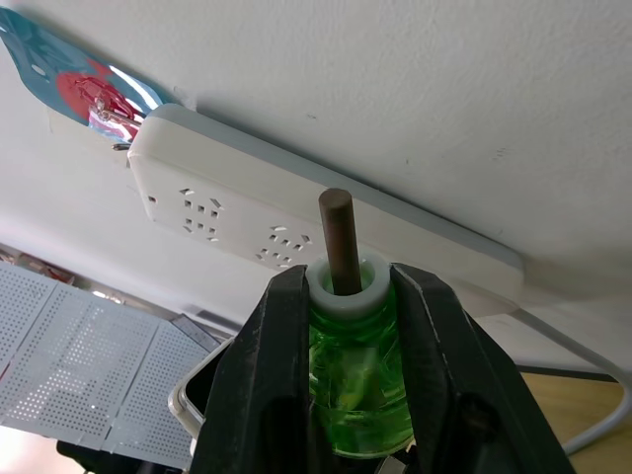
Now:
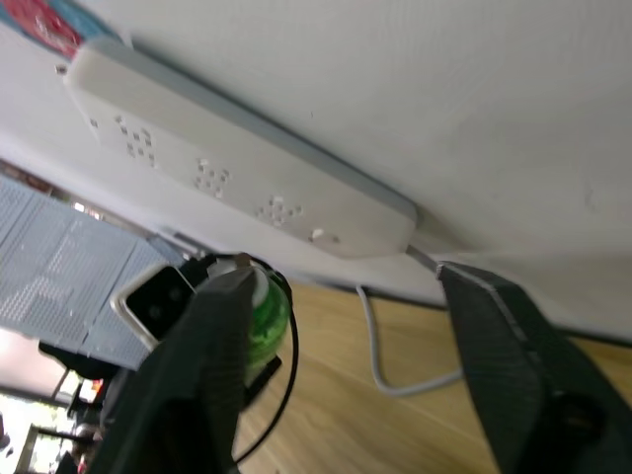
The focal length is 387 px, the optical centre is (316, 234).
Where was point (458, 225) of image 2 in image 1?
[572, 272]
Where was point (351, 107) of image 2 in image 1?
[466, 147]
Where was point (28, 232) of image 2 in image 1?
[50, 324]
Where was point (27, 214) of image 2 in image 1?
[49, 306]
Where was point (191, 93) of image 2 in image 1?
[267, 154]
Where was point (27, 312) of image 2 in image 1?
[47, 409]
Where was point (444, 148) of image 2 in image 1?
[584, 181]
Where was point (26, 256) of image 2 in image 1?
[48, 349]
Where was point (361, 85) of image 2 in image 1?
[489, 118]
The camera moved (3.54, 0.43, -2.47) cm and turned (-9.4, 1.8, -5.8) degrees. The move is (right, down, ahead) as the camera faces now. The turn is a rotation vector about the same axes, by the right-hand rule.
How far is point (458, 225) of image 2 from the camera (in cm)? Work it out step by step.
Same point in image 1: (572, 272)
Lens distortion: small
Without the rotation = (572, 272) rotated by (9.4, -1.8, 5.8) degrees = (551, 233)
Disparity in x = 551 - 458 = 93 px
Pixels from centre = 551 - 316 = 235 px
Depth = (focal length × move right - pixels from centre × move ahead) / disparity = (387 × 3.54 - 235 × (-2.47)) / 93 = (1369.98 - (-580.45)) / 93 = 1950.43 / 93 = 21.0 cm
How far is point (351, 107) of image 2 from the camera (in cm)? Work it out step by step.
Same point in image 1: (466, 147)
Lens distortion: small
Without the rotation = (466, 147) rotated by (9.4, -1.8, 5.8) degrees = (471, 95)
Disparity in x = 471 - 351 = 120 px
Pixels from centre = 471 - 316 = 155 px
Depth = (focal length × move right - pixels from centre × move ahead) / disparity = (387 × 3.54 - 155 × (-2.47)) / 120 = (1369.98 - (-382.85)) / 120 = 1752.83 / 120 = 14.6 cm
